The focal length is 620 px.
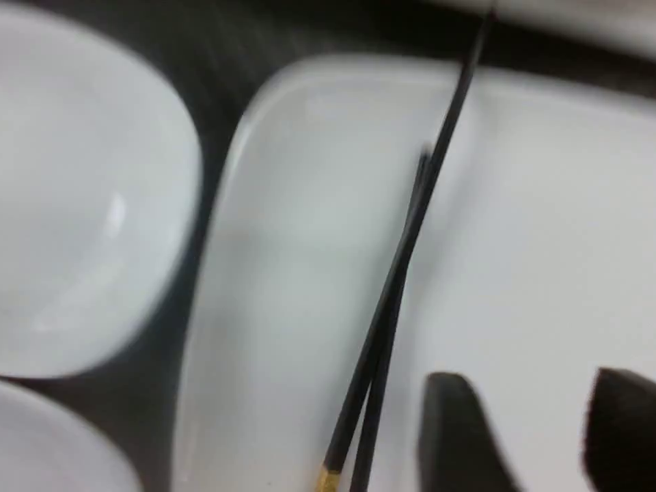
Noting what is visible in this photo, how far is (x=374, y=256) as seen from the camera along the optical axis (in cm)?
26.4

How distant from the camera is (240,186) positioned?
24.6cm

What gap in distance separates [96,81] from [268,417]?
0.15m

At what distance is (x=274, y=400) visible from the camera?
263 millimetres

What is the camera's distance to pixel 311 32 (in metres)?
0.25

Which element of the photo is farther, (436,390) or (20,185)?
(20,185)

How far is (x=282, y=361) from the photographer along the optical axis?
262 millimetres

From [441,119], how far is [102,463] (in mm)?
197

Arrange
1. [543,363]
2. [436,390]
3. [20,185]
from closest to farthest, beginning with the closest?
[436,390]
[20,185]
[543,363]

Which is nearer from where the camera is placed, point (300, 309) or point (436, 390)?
point (436, 390)

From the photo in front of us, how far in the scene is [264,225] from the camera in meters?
0.25

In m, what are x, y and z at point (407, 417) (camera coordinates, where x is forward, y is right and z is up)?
(0.275, 0.035, -0.076)

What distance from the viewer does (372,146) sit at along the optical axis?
259 millimetres

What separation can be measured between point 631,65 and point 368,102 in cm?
11.8

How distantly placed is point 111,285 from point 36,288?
2.7 cm

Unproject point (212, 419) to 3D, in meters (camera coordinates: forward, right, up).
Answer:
(0.257, -0.048, -0.073)

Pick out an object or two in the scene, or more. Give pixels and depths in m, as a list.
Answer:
- plate [572, 226]: 0.278 m

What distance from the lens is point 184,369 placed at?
252 millimetres
